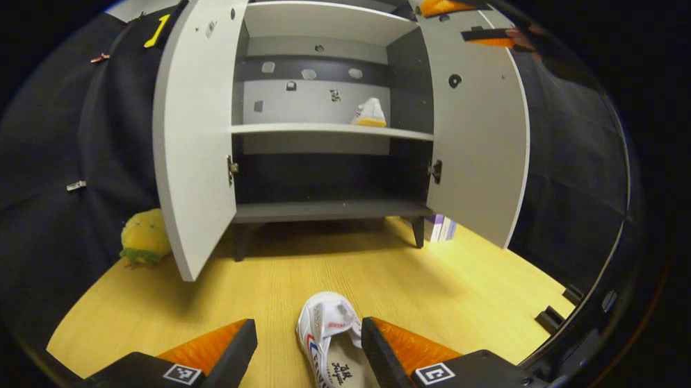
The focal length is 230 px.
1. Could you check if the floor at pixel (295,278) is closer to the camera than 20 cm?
Nope.
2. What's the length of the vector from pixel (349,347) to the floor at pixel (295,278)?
Approx. 20.4 cm.
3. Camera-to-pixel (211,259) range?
Approx. 42.0 cm.
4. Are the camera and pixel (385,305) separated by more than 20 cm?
Yep.
